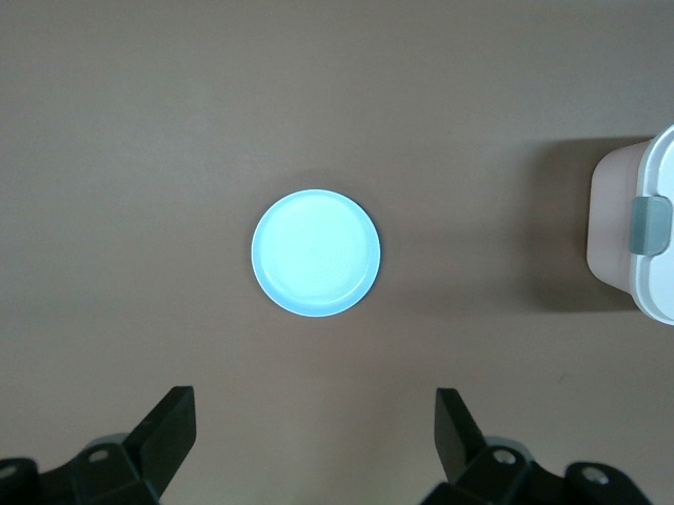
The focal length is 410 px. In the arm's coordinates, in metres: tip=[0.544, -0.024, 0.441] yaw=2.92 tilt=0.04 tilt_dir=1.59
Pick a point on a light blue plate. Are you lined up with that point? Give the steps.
Light blue plate: at (317, 251)
Spot straight below the gripper: (331, 262)
Error right in the picture ≈ -0.019 m
Error up in the picture ≈ 0.016 m
Picture right, in the arm's axes = (cos(yaw), sin(yaw)) = (cos(2.92), sin(2.92)) = (-0.976, 0.220)
Picture up, in the arm's axes = (-sin(yaw), cos(yaw)) = (-0.220, -0.976)
Move = error right × picture right + error up × picture up = -0.019 × (-0.976, 0.220) + 0.016 × (-0.220, -0.976) = (0.015, -0.020) m
Goal = tip + move = (0.544, -0.024) + (0.015, -0.020) = (0.559, -0.044) m
Distance to move = √(0.015² + (-0.020)²) = 0.025 m
Lined up (within 0.02 m)? 0.025 ≥ 0.02, so no
